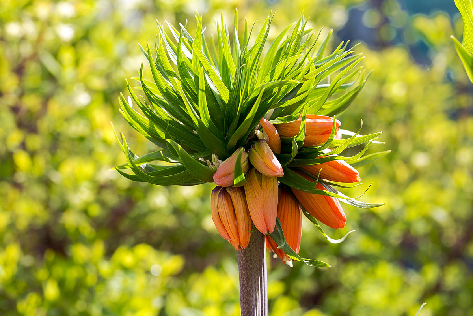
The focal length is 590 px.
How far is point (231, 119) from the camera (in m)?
0.446
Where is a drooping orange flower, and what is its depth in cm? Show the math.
Pixel: (288, 224)
Endpoints: (285, 263), (289, 192)
Size in the image = √((289 − 285)² + (263 − 192)²) = 71 px
Physical size ≈ 5.3 cm
Depth = focal length × physical size ÷ size in the image = 590 × 5.3 ÷ 71 = 44.0 cm
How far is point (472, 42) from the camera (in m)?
0.386
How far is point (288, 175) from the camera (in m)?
0.437
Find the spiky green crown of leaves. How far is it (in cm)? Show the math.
Pixel: (237, 104)
Endpoints: (121, 108), (356, 95)
Size in the image = √((356 − 121)² + (108 − 95)²) = 235 px
Physical size ≈ 18.1 cm
Depth = focal length × physical size ÷ size in the image = 590 × 18.1 ÷ 235 = 45.4 cm
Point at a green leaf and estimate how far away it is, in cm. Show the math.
Pixel: (161, 158)
Endpoints: (116, 166), (212, 153)
Size in the image = √((212 − 116)² + (166 − 153)²) = 97 px
Physical size ≈ 7.9 cm
Depth = focal length × physical size ÷ size in the image = 590 × 7.9 ÷ 97 = 48.1 cm
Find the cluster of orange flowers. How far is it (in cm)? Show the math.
Pixel: (269, 190)
Endpoints: (216, 228), (340, 137)
Size in the image = √((340 − 216)² + (228 − 137)²) = 154 px
Physical size ≈ 11.3 cm
Depth = focal length × physical size ÷ size in the image = 590 × 11.3 ÷ 154 = 43.3 cm
